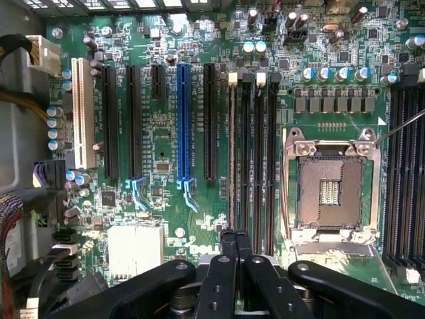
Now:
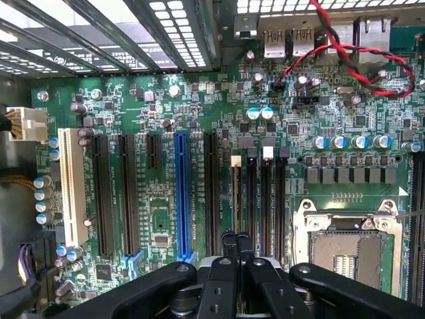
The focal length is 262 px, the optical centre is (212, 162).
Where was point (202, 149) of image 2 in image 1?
[201, 82]
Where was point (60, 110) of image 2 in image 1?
[72, 46]
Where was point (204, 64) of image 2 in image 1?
[206, 1]
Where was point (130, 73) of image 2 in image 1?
[138, 12]
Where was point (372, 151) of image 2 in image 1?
[354, 84]
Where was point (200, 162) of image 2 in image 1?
[199, 94]
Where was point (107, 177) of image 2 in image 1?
[114, 108]
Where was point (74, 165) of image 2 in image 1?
[85, 93]
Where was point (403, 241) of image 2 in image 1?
[381, 167]
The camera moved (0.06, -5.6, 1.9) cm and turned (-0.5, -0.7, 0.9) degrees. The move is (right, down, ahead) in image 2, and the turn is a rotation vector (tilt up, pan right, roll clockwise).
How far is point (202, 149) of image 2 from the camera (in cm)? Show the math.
Match in image 1: (201, 82)
Lens distortion: small
Without the rotation = (201, 82) rotated by (0.5, 0.7, -0.9) degrees = (203, 80)
Shift in y = 80 - 149 = -69 px
Pixels from centre = 80 - 162 = -82 px
Depth = (focal length * move down - pixels from centre * move ahead) / shift = (262 * (-5.6) - (-82) * 1.9) / (-69) = (-1467.2 - (-155.8)) / (-69) = -1311.4 / (-69) = 19.0 cm
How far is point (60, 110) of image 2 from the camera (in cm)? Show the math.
Match in image 1: (72, 46)
Lens distortion: small
Without the rotation = (72, 46) rotated by (0.5, 0.7, -0.9) degrees = (74, 46)
Shift in y = 46 - 110 = -64 px
Pixels from centre = 46 - 162 = -116 px
Depth = (focal length * move down - pixels from centre * move ahead) / shift = (262 * (-5.6) - (-116) * 1.9) / (-64) = (-1467.2 - (-220.4)) / (-64) = -1246.8 / (-64) = 19.5 cm
